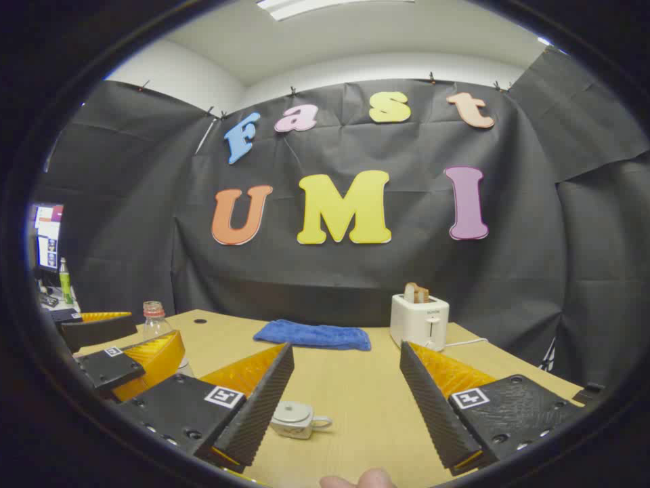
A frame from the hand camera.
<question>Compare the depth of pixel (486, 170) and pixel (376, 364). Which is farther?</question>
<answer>It's pixel (486, 170).</answer>
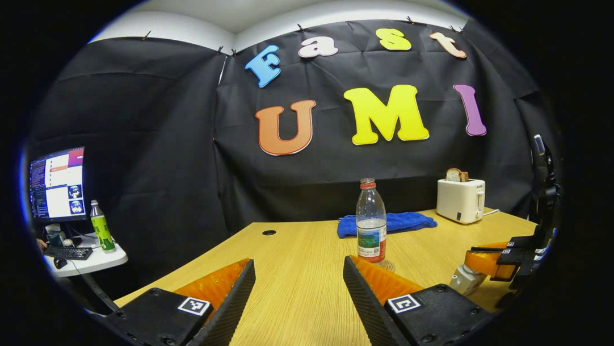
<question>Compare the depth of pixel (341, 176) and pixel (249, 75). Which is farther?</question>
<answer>It's pixel (249, 75).</answer>
